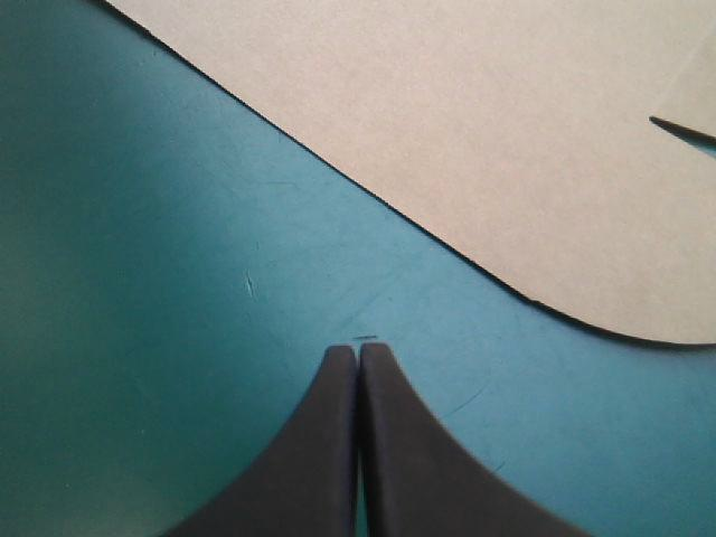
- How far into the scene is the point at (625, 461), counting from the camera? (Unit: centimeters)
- Estimated at 20.0 cm.
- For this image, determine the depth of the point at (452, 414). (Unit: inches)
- Its depth is about 8.2 in.
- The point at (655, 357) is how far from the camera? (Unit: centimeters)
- That's 21.1 cm.
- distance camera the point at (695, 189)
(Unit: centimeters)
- About 23.2 cm.
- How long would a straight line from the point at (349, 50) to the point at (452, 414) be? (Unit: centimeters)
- Close to 16.9 cm.
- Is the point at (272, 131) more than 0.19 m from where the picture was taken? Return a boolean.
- true
